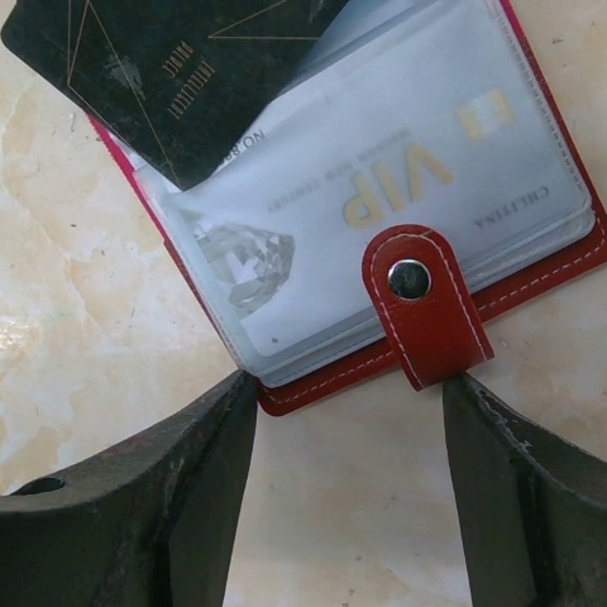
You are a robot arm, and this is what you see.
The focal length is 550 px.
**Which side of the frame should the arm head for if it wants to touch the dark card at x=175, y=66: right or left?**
left

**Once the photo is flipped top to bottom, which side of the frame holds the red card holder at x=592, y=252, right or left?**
right

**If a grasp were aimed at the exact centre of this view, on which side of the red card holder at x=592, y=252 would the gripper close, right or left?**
left

